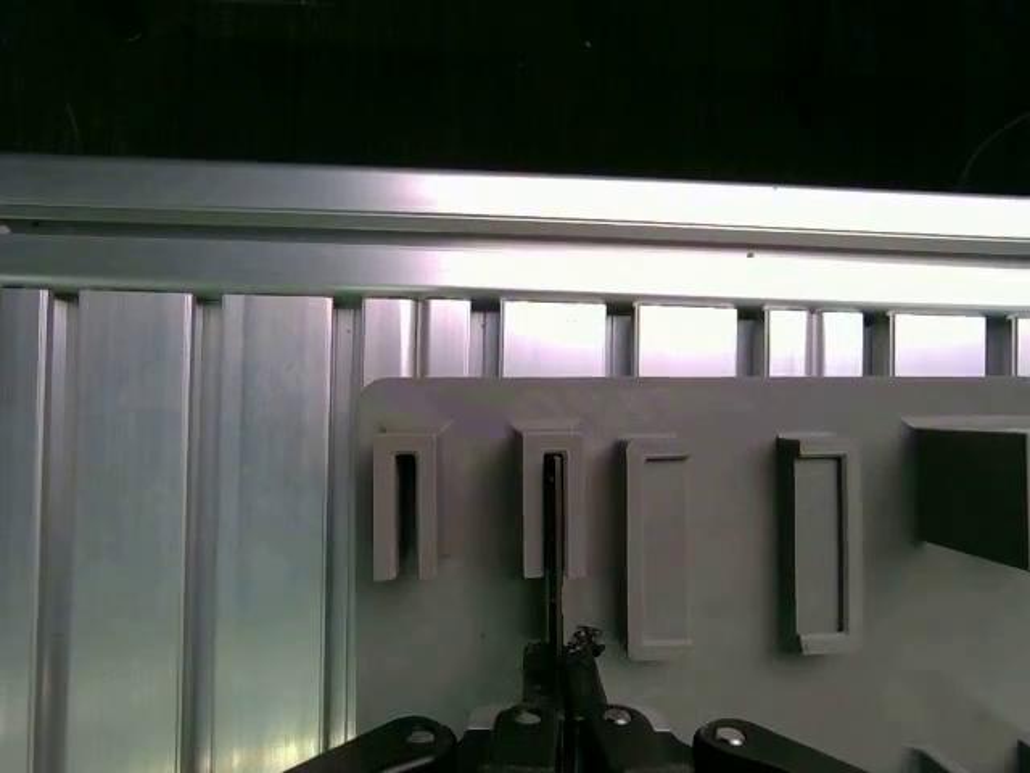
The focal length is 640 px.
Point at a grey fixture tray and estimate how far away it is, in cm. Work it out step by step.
Pixel: (799, 551)
Opposite edges: (692, 380), (692, 730)
Size in pixels = 730 - 380 = 350 px
Actual size ≈ 10.1 cm
Depth = focal length * actual size / size in pixels = 640 * 10.1 / 350 = 18.5 cm
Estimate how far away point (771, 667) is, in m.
0.183
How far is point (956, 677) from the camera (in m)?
0.186
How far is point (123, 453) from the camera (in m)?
0.178
